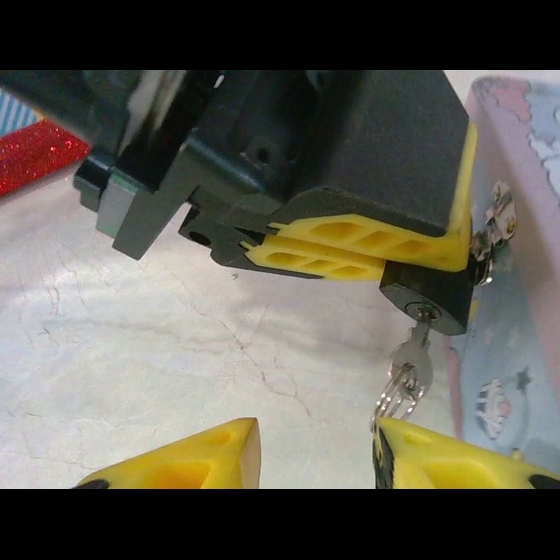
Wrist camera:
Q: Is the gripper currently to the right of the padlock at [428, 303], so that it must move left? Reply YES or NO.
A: NO
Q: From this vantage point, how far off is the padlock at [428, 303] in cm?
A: 11.1 centimeters
